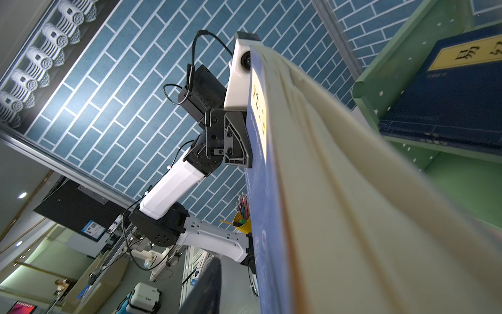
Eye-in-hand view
Question: In the direction the gripper is pointing, how far off is the dark blue book at pixel 447,110? Tell me briefly.
Answer: 14.0 cm from the fingertips.

Question: The dark blue book at pixel 447,110 — left of the gripper or not?
Answer: no

